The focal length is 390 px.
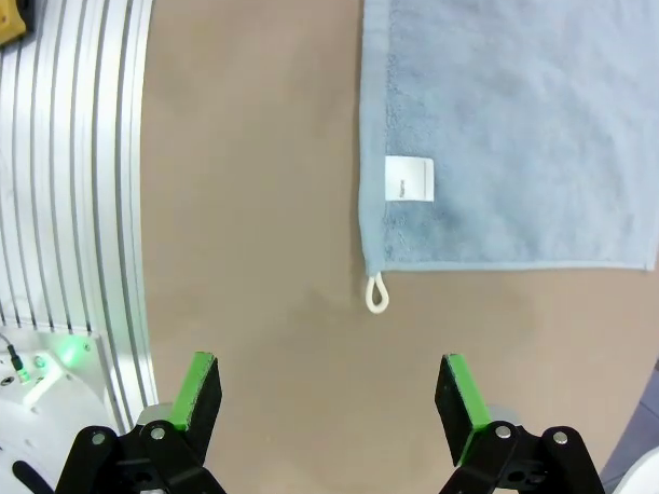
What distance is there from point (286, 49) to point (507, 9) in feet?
0.577

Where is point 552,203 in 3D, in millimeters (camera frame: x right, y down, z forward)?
(186, -37, 289)

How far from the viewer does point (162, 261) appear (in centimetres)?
26.2

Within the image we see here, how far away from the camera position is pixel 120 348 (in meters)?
0.420

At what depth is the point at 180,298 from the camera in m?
0.271

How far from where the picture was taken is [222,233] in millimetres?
263

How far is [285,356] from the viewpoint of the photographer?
29.4 centimetres

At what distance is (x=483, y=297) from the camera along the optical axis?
0.303m

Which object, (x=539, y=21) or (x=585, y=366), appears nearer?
(x=539, y=21)

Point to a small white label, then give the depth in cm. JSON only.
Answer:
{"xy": [410, 179], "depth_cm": 26.9}

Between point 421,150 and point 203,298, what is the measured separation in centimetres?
18.9

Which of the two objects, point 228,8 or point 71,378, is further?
point 71,378

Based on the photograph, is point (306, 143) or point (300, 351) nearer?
point (306, 143)

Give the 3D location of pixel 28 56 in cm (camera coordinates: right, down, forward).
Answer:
(-34.9, -22.2, 31.5)

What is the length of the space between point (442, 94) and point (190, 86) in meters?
0.174

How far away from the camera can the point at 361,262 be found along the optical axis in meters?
0.281

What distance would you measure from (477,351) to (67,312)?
45.9cm

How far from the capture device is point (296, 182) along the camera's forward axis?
26.0cm
